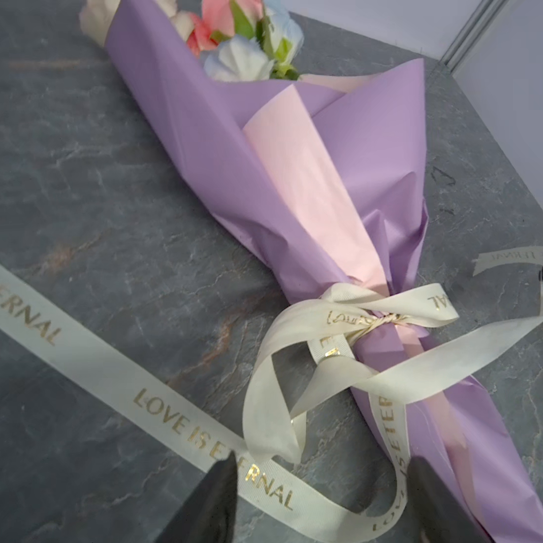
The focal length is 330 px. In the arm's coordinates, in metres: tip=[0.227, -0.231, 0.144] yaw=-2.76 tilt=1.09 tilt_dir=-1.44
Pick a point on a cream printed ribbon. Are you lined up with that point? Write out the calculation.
Cream printed ribbon: at (316, 323)
Going straight down, the gripper lands at: (215, 502)
Gap right in the image ≈ 0.036 m
Gap up in the image ≈ 0.087 m
Image right, in the arm's axes = (cos(yaw), sin(yaw)) = (cos(-2.76), sin(-2.76)) = (-0.928, -0.372)
Image up, in the arm's axes = (-sin(yaw), cos(yaw)) = (0.372, -0.928)
Move = gap right × image right + gap up × image up = 0.036 × (-0.928, -0.372) + 0.087 × (0.372, -0.928) = (-0.001, -0.094) m
Target = tip + move = (0.227, -0.231) + (-0.001, -0.094) = (0.226, -0.325) m
Distance to move = √((-0.001)² + (-0.094)²) = 0.094 m
Lined up (within 0.02 m)? 0.094 ≥ 0.02, so no
